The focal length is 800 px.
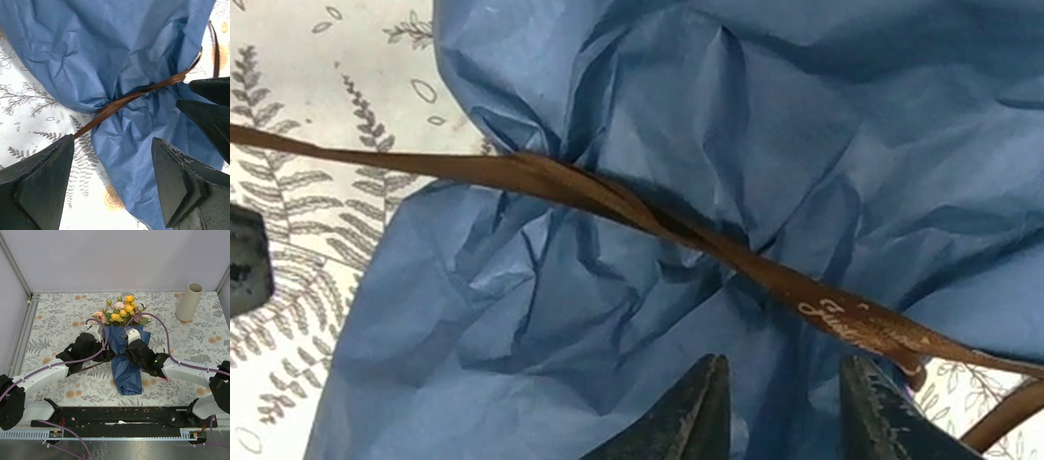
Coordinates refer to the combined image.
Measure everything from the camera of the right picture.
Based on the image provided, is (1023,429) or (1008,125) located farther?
(1023,429)

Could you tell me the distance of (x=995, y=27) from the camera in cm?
14.0

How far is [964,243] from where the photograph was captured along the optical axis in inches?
6.52

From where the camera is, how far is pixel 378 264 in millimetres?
200

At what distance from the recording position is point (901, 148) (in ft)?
0.544

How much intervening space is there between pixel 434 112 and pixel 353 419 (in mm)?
93

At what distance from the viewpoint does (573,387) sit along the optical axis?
15.9 centimetres

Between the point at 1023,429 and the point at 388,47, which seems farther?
the point at 388,47

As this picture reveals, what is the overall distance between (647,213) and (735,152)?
2.3 centimetres

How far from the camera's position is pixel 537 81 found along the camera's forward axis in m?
0.183

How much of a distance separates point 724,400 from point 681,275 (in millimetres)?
38

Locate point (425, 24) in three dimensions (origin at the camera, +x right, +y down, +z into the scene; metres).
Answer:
(-0.058, -0.058, 0.244)

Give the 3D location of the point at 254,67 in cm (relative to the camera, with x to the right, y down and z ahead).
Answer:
(-10.5, -4.5, 24.9)

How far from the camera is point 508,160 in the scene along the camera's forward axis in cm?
18.5

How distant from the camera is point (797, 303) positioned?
0.160 m

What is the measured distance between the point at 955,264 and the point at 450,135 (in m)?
0.146

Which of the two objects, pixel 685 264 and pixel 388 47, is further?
pixel 388 47
